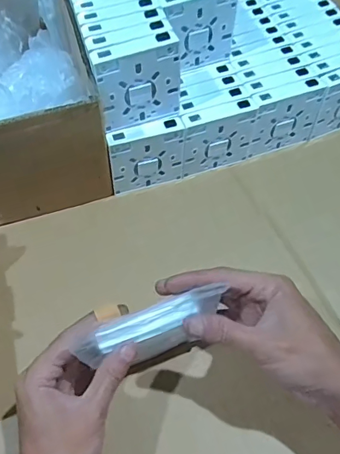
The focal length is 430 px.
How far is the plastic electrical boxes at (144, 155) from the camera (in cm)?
49.8
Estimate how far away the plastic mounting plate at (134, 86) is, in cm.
44.0
